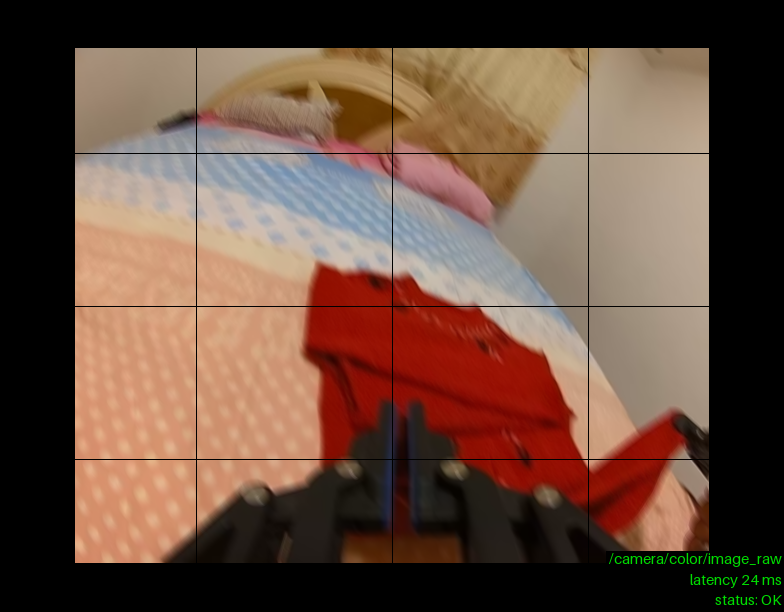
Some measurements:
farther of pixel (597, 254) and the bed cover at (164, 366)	Pixel (597, 254).
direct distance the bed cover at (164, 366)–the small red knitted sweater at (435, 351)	0.30 m.
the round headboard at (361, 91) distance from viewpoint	1.41 m.
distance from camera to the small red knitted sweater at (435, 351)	0.37 m.
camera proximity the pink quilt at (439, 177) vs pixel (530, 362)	Pixel (530, 362).
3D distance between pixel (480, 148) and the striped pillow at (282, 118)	1.16 m.
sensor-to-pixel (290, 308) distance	0.33 m.
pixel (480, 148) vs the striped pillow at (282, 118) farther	Pixel (480, 148).
